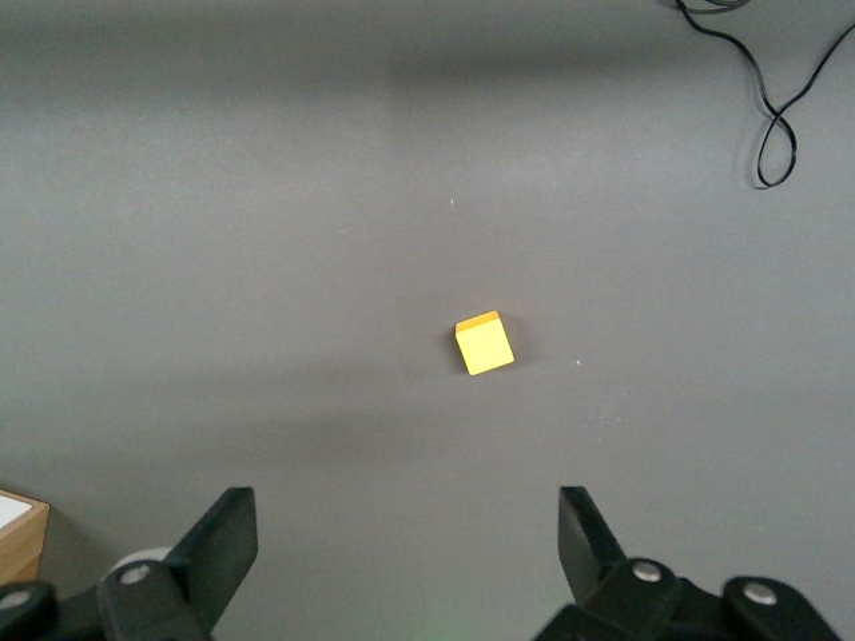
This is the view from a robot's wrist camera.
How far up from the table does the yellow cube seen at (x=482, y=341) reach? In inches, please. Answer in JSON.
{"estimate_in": 2.2}
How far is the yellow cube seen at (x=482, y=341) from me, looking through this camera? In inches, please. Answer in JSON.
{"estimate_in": 21.6}
